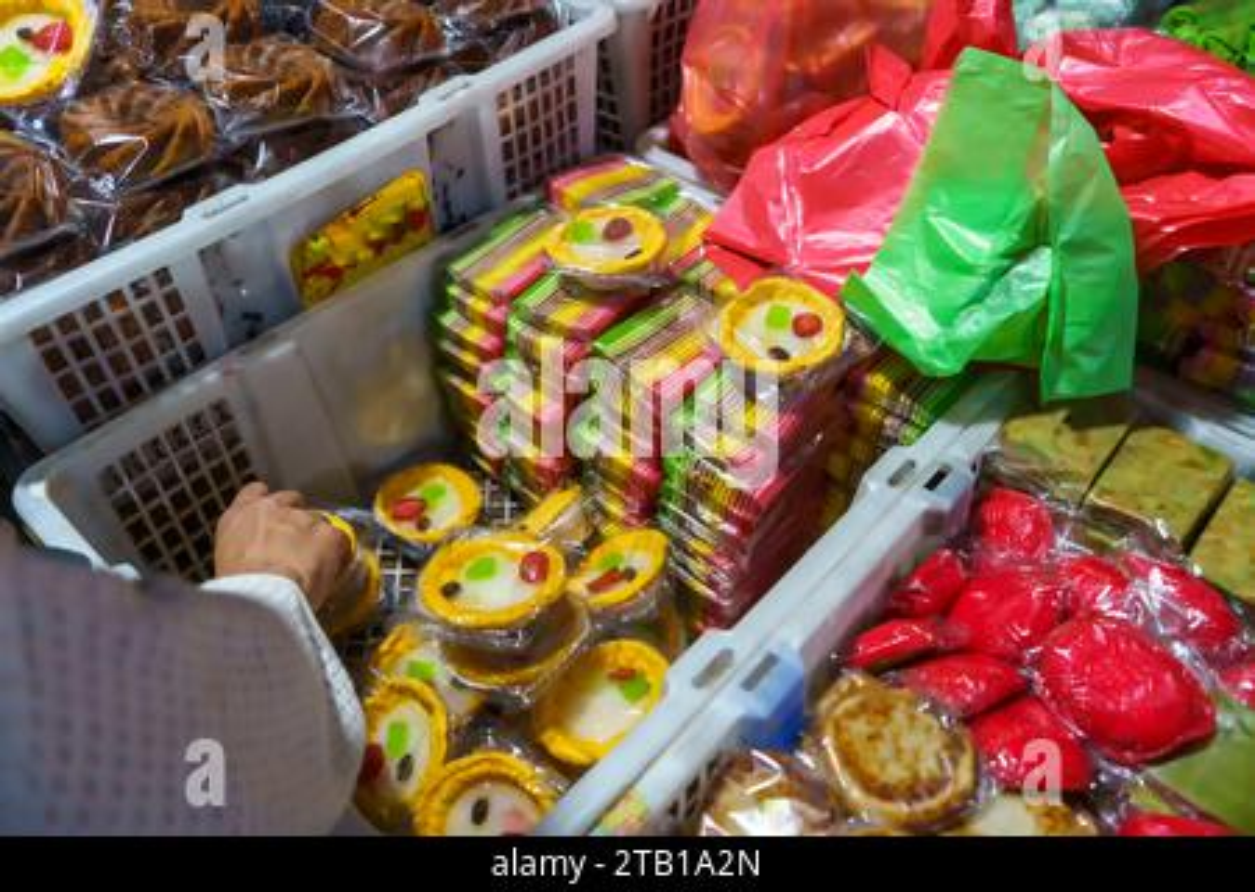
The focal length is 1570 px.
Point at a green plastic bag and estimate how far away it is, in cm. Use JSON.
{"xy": [1010, 241], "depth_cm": 88.2}
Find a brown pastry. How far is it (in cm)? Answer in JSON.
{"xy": [138, 132], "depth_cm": 91.5}
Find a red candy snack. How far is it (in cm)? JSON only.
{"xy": [1122, 689], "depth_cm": 78.0}
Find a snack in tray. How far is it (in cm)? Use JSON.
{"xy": [893, 756], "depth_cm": 76.3}
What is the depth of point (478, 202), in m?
1.062
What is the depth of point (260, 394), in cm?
96.3
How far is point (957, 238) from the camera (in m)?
0.896
